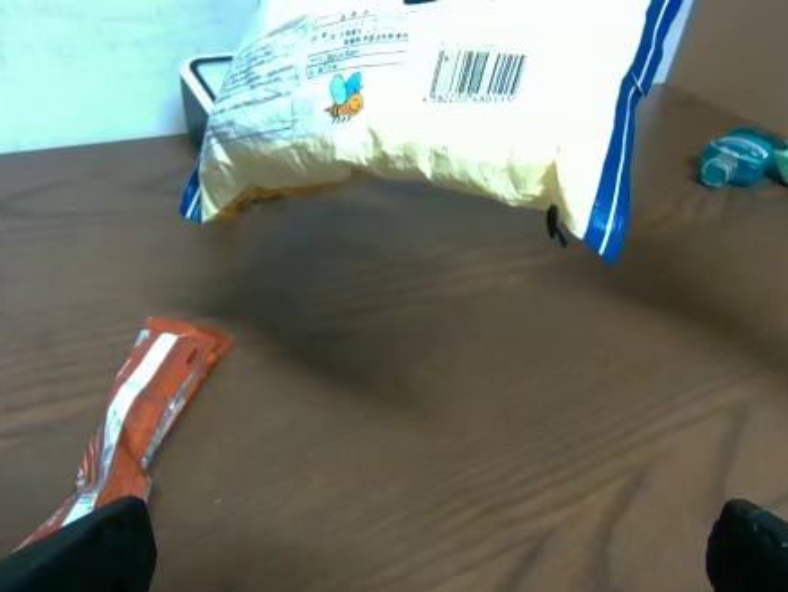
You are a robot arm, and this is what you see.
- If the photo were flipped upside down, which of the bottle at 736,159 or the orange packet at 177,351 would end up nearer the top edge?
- The orange packet.
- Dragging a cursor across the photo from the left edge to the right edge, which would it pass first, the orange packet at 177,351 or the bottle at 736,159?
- The orange packet.
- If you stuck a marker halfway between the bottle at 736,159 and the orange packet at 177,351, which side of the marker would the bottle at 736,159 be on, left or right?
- Right.
